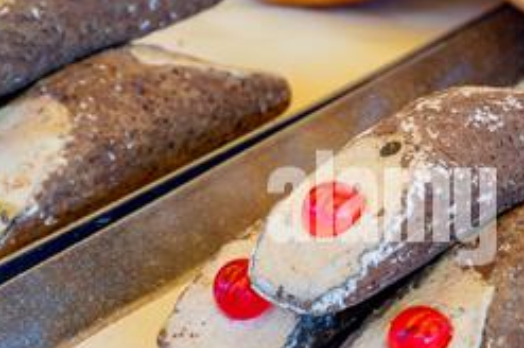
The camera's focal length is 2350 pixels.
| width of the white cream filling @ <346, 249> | 0.033 m |
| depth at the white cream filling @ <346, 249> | 0.697 m |
